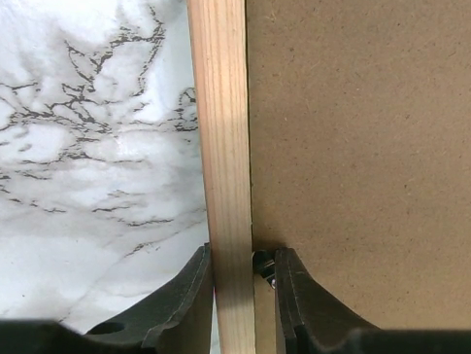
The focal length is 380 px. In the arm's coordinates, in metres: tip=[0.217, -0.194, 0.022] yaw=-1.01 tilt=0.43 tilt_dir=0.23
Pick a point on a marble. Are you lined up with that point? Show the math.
Marble: pixel (80, 207)
Where the gripper would land: (248, 248)
Offset right in the picture ~ -0.063 m
Offset up in the picture ~ 0.020 m
Picture right, in the arm's axes = (cos(yaw), sin(yaw)) = (cos(-1.01), sin(-1.01)) = (0.532, -0.847)
Picture up, in the arm's axes = (-sin(yaw), cos(yaw)) = (0.847, 0.532)
Move = offset right * picture right + offset up * picture up = -0.063 * (0.532, -0.847) + 0.020 * (0.847, 0.532) = (-0.017, 0.064) m
Goal = tip + move = (0.217, -0.194) + (-0.017, 0.064) = (0.200, -0.130) m
Distance to move = sqrt((-0.017)**2 + 0.064**2) = 0.066 m
Lined up (within 0.02 m)? 0.066 >= 0.02, so no
